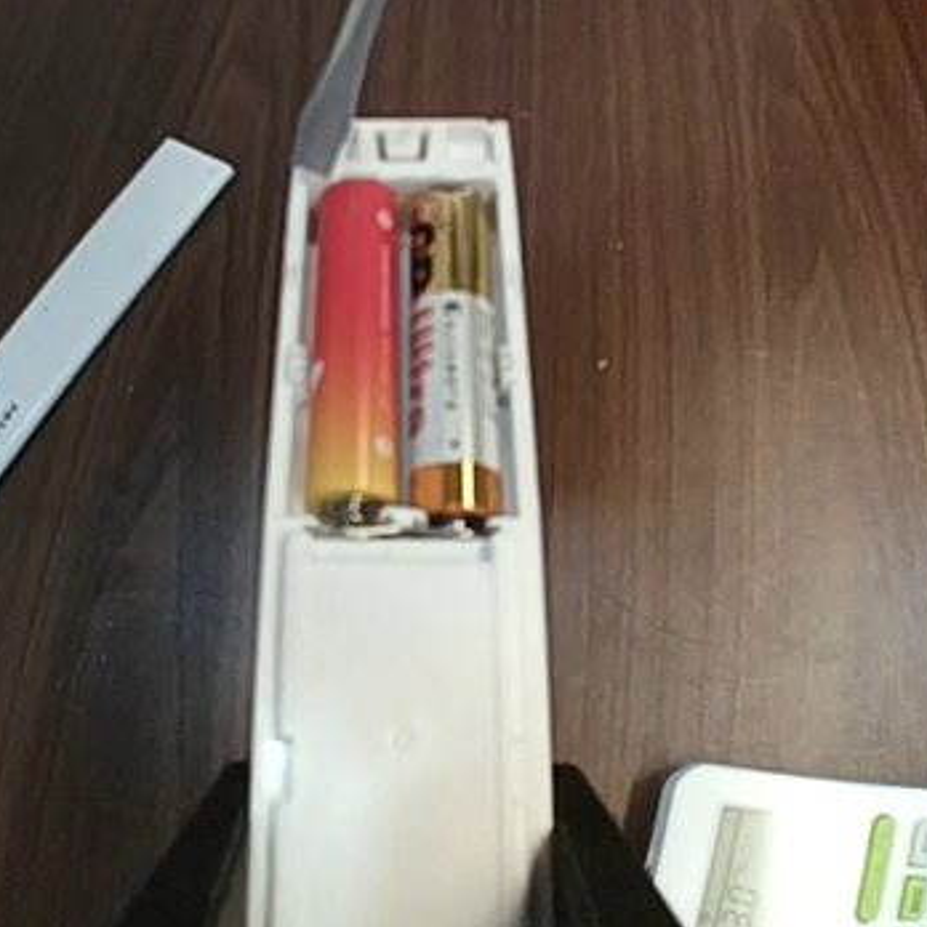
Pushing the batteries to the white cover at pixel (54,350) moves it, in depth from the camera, farther
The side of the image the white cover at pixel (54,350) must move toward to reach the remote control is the right.
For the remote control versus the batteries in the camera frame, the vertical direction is down.
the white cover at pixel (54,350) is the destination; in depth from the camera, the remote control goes farther
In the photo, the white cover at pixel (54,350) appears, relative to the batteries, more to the left.
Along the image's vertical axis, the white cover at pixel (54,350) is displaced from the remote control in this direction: up.
